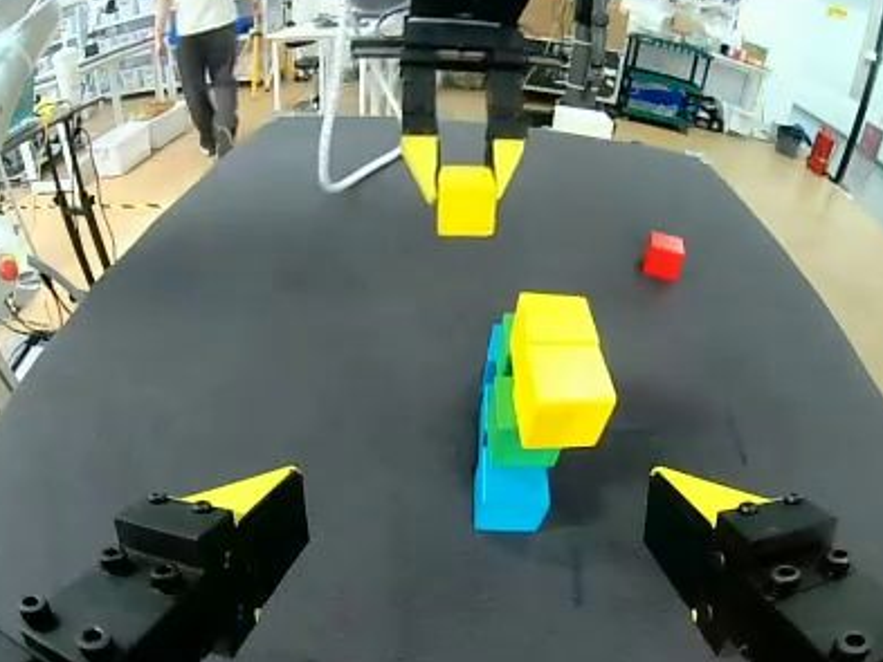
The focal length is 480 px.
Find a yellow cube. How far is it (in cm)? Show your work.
Position in the image: (466, 185)
Edges: (466, 167), (466, 236)
Apparent size = 236 - 167 = 69 px
True size ≈ 3.9 cm
Depth = focal length · true size / apparent size = 480 · 3.9 / 69 = 27.1 cm
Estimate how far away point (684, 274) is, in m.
0.401
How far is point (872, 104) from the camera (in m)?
3.046
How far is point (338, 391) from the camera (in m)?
0.261
